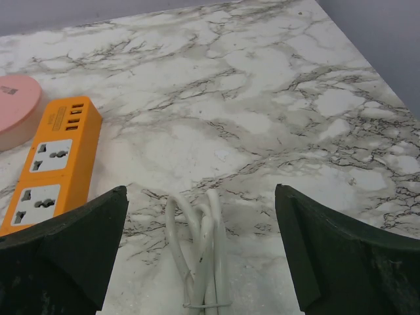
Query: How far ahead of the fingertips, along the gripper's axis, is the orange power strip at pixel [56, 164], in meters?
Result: ~0.065 m
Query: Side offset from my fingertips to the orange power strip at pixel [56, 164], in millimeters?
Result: left 135 mm
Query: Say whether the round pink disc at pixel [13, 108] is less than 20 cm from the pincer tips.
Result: no
